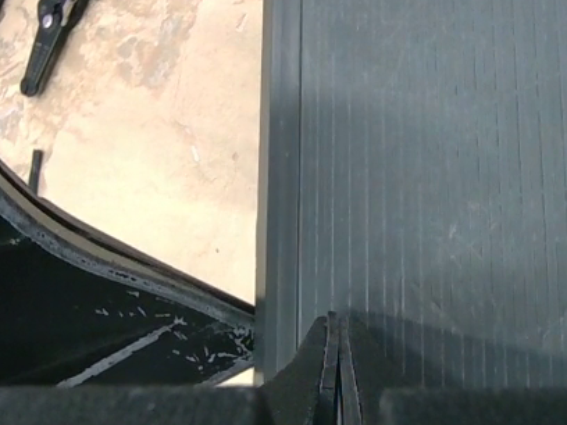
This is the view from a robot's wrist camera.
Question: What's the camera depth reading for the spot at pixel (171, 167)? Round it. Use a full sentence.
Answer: The camera sees the spot at pixel (171, 167) at a depth of 34 cm.

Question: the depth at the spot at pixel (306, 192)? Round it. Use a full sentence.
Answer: The spot at pixel (306, 192) lies at roughly 17 cm from the camera.

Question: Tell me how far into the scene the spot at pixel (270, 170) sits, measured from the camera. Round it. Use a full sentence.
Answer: The camera sees the spot at pixel (270, 170) at a depth of 17 cm.

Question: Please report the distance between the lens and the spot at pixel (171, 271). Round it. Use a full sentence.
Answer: The spot at pixel (171, 271) has a depth from the camera of 18 cm.

